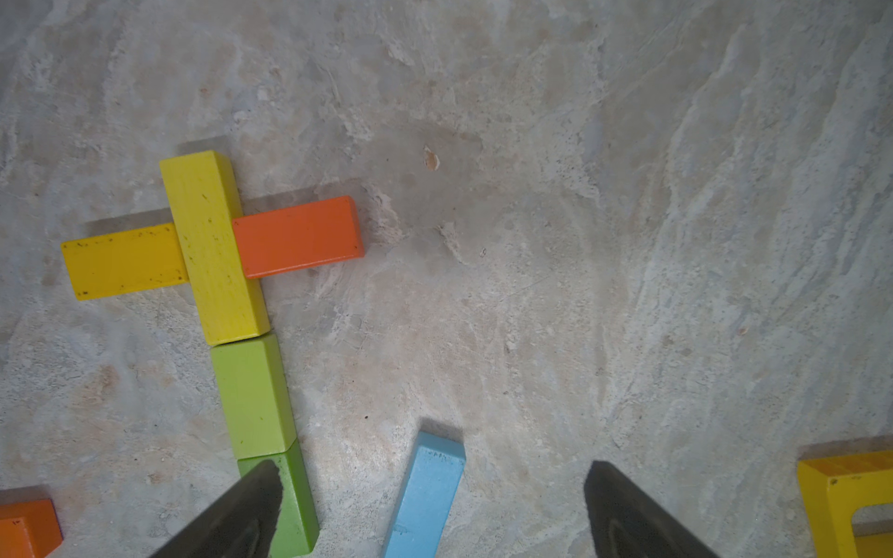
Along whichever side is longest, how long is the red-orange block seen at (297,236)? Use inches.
2.5
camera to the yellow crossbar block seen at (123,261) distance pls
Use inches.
6.4
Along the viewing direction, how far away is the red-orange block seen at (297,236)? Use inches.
6.4
